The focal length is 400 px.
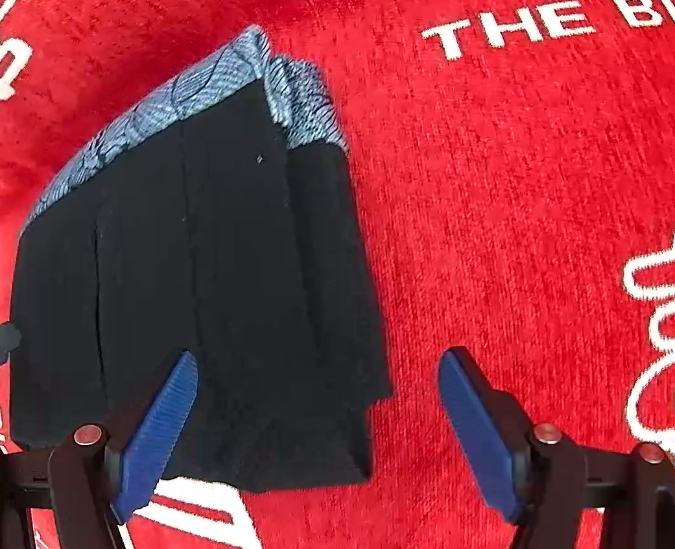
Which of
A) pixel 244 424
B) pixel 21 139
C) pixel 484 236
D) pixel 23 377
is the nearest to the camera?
pixel 244 424

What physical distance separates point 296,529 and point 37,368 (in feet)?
0.60

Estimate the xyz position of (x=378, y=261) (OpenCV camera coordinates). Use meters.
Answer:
(0.018, -0.006, 0.175)

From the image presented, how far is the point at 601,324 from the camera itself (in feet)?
0.43

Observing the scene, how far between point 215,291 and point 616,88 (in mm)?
196

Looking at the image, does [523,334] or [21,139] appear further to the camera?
[21,139]

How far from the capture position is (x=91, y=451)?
0.213ft

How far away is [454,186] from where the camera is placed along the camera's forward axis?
165 millimetres

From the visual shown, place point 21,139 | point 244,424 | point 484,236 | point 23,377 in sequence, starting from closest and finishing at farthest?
point 244,424 < point 484,236 < point 23,377 < point 21,139

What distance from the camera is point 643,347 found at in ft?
0.40

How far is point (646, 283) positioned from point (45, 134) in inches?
16.08

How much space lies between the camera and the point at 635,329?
12.6cm

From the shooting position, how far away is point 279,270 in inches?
5.36

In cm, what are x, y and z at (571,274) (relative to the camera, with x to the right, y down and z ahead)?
(9.3, 0.1, 14.0)

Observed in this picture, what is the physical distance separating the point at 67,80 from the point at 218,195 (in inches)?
7.25

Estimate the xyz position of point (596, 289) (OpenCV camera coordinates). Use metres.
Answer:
(0.103, 0.007, 0.135)

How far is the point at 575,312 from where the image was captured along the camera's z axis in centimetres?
13.8

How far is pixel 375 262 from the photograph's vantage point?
0.17 m

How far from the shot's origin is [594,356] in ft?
0.43

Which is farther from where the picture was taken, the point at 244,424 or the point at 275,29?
the point at 275,29

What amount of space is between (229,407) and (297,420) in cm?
2.6

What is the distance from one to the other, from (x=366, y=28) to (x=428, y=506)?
24.0 cm

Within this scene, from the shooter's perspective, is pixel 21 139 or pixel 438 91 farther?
pixel 21 139
